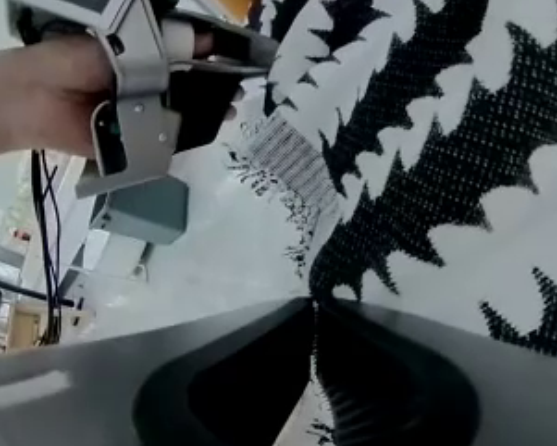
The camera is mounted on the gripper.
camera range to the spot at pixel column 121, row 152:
15.6 cm
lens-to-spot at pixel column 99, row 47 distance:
12.2 cm
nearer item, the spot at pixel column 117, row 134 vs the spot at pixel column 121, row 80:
the spot at pixel column 121, row 80
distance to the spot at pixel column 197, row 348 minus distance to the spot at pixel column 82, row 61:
-4.8 cm
